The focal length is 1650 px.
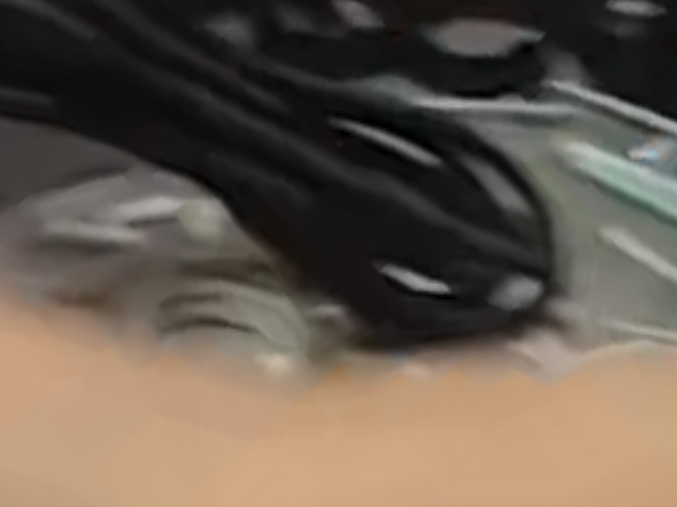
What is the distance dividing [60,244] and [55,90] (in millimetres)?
86

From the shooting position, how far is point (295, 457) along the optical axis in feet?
0.55

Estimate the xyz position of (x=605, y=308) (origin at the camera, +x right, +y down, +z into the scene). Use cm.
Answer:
(7.3, 1.5, 45.0)

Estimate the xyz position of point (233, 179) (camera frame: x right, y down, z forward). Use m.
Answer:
(-0.025, -0.018, 0.397)

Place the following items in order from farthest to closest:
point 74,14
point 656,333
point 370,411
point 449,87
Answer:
point 449,87 → point 656,333 → point 74,14 → point 370,411

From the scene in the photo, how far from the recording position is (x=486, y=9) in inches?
21.62

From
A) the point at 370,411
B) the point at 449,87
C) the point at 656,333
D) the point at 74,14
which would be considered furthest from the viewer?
the point at 449,87

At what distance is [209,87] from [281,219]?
1.60 inches

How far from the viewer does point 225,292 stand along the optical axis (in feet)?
1.41

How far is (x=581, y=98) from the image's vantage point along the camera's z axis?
525 mm

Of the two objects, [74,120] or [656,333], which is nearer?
[74,120]

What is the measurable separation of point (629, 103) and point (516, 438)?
362 mm

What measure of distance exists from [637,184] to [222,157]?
158 mm

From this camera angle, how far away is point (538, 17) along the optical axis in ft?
1.80

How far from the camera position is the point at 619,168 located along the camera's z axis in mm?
501

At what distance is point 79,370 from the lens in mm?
167

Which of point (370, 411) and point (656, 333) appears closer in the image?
point (370, 411)

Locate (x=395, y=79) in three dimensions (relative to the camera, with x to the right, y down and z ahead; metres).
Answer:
(0.018, -0.055, 0.524)

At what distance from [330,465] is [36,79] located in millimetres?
226

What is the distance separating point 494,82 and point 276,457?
36.9 cm

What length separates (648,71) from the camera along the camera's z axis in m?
0.53

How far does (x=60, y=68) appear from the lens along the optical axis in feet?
1.22

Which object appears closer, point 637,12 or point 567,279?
point 567,279
